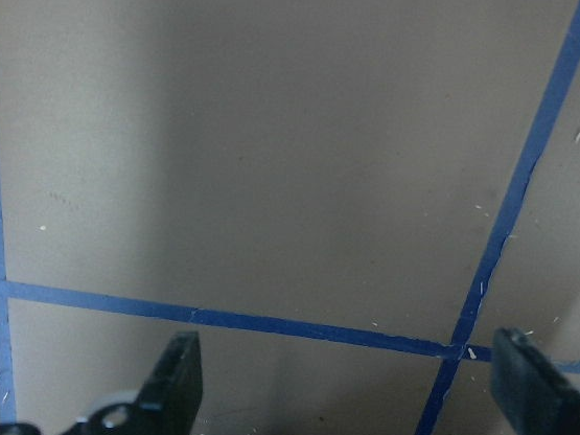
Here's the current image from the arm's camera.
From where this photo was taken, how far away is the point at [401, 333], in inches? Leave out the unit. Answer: 10.1
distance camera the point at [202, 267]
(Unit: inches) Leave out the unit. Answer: 9.6
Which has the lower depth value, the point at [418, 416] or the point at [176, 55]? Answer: point at [176, 55]
